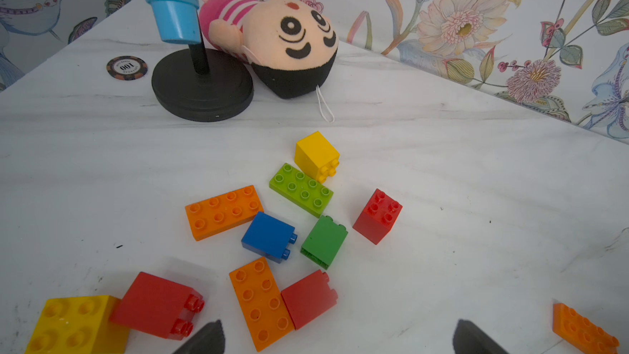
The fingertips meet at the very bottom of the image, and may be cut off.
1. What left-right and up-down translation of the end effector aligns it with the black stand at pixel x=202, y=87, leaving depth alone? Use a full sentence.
To center the black stand on the tool axis, the gripper moves 6.3 inches to the left and 2.8 inches up.
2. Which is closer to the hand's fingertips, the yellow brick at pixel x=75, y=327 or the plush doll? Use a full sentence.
Checking the yellow brick at pixel x=75, y=327 against the plush doll, the one nearer my gripper is the yellow brick.
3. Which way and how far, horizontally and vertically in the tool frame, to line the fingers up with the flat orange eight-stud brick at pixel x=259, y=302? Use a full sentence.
It's 2.6 inches to the left and 2.8 inches down in the gripper's frame.
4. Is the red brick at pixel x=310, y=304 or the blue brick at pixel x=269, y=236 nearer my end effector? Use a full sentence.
Between the red brick at pixel x=310, y=304 and the blue brick at pixel x=269, y=236, the end effector is closest to the red brick.
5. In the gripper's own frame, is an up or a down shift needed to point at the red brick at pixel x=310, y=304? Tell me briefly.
It's down.
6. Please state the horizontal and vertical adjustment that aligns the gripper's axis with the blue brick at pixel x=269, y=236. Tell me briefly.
It's 2.5 inches to the left and 1.5 inches down.
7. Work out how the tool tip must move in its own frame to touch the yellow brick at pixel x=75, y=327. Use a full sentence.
Shift 6.3 inches to the left, 1.6 inches down and 1.3 inches forward.
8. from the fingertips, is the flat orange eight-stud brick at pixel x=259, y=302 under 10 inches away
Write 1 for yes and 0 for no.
1
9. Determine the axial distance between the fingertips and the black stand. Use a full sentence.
The axial distance from the jaws to the black stand is 9.6 inches.
